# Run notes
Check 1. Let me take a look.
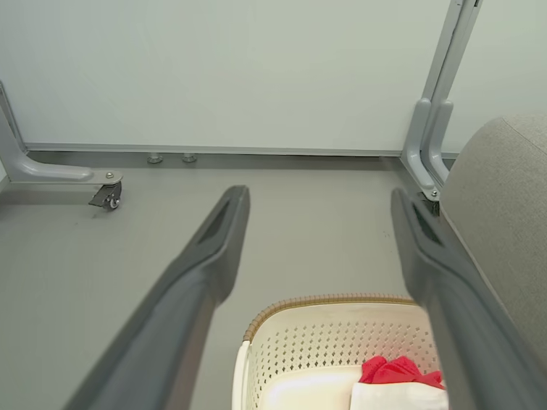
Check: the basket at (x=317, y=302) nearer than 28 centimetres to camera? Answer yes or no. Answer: no
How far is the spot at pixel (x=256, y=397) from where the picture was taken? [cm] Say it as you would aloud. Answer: fifty centimetres
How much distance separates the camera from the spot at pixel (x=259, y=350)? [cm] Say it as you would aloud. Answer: forty-seven centimetres
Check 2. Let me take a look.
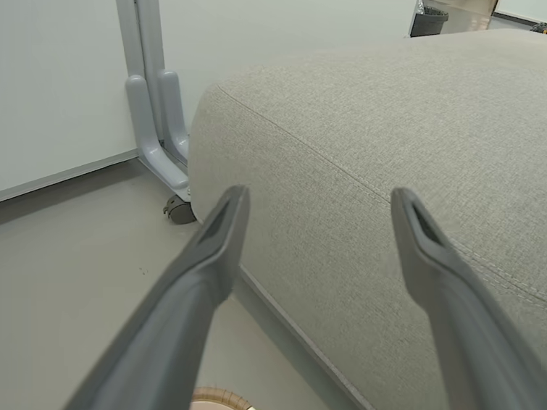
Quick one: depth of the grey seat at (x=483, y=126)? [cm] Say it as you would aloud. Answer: thirty-five centimetres
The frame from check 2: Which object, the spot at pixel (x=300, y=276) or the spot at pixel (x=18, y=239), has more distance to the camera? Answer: the spot at pixel (x=18, y=239)
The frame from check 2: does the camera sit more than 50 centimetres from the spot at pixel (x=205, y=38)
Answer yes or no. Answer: yes
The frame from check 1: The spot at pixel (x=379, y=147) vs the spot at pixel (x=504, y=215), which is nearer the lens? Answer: the spot at pixel (x=504, y=215)
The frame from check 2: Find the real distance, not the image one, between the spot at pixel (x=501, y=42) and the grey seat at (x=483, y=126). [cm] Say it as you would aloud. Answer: forty-six centimetres
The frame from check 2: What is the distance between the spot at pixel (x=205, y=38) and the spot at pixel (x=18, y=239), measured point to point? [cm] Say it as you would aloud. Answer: fifty-two centimetres
